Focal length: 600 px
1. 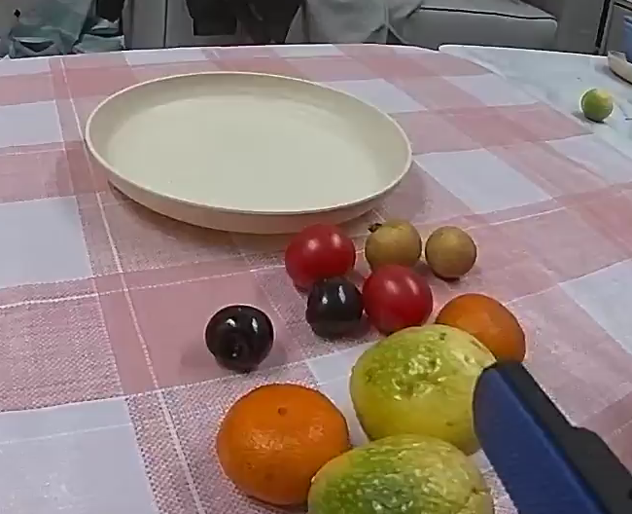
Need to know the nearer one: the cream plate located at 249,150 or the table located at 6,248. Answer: the table
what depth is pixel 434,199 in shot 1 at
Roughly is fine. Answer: 36 centimeters
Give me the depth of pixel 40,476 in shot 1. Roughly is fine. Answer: 17 centimeters
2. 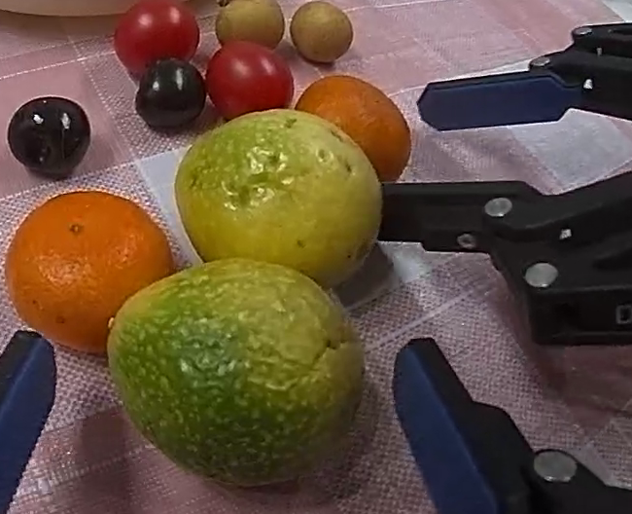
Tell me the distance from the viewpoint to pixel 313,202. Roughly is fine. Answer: 14 centimeters
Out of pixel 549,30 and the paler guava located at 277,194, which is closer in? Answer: the paler guava located at 277,194
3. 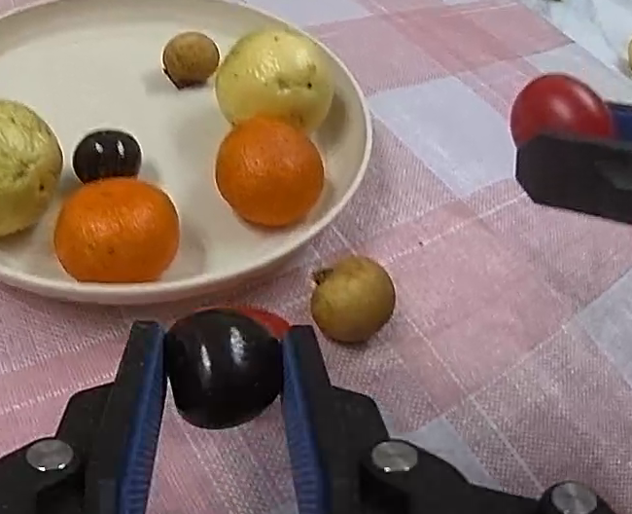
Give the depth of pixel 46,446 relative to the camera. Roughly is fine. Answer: 8 centimeters
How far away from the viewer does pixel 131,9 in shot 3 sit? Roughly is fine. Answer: 28 centimeters
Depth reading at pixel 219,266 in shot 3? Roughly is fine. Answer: 20 centimeters
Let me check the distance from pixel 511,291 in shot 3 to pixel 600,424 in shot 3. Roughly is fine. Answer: 6 centimeters
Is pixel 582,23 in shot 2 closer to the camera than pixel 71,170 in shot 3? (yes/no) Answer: no
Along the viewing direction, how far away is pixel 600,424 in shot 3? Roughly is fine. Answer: 19 centimeters
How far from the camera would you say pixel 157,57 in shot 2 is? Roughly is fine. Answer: 19 centimeters
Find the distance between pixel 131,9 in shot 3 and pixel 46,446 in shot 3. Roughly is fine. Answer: 26 centimeters
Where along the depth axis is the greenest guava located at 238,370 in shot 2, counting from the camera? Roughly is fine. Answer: 10 centimeters
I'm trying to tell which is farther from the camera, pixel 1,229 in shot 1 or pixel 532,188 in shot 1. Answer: pixel 532,188 in shot 1
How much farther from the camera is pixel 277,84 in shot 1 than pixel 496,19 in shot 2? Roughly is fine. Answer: 12 centimeters
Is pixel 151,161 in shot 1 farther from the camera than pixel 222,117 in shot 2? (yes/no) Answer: yes
